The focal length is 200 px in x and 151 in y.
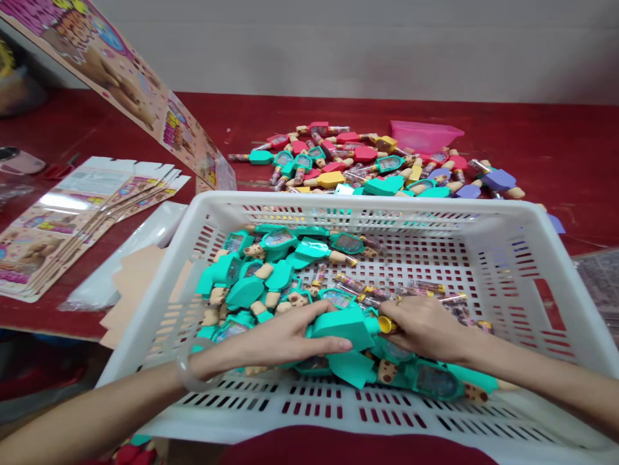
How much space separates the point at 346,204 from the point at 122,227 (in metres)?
0.635

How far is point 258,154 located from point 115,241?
50.9cm

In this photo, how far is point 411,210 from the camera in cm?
36.6

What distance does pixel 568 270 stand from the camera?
25.8cm

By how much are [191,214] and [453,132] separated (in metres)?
0.730

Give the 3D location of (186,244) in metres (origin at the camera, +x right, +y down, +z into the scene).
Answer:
(-0.203, 0.026, 0.353)

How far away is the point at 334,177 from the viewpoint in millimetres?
557

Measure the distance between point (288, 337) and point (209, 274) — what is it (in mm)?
243

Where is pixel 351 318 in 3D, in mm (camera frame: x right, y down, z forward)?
(50, 133, 234)

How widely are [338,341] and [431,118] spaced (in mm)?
944

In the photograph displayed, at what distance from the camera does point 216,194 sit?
0.389 m

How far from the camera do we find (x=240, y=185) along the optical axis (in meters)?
0.634

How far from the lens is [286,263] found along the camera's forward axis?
452 millimetres

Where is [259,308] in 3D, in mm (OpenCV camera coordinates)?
(-95, 196, 402)

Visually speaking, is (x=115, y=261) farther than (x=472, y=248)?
Yes

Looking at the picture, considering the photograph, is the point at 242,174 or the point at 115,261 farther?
the point at 242,174

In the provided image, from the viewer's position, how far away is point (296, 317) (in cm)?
23.3

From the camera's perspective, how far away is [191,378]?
210 millimetres

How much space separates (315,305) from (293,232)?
23.7 cm

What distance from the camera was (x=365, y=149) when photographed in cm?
62.2

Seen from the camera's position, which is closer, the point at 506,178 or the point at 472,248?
the point at 472,248
